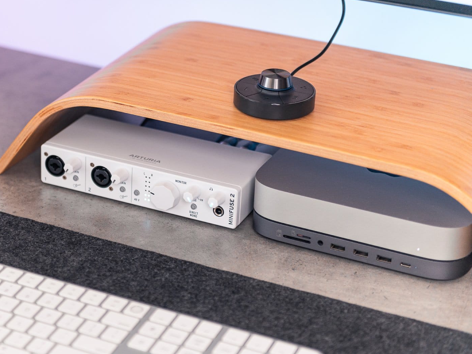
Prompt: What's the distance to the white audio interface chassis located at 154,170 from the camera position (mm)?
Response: approximately 1003 mm

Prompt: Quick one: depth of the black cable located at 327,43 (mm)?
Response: approximately 1060 mm

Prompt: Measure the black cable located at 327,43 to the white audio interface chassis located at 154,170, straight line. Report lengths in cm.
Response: approximately 21.2 cm

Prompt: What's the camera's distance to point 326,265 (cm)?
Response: approximately 95.5 cm

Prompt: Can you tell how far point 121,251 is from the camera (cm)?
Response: approximately 96.0 cm

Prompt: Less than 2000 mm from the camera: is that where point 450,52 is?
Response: yes

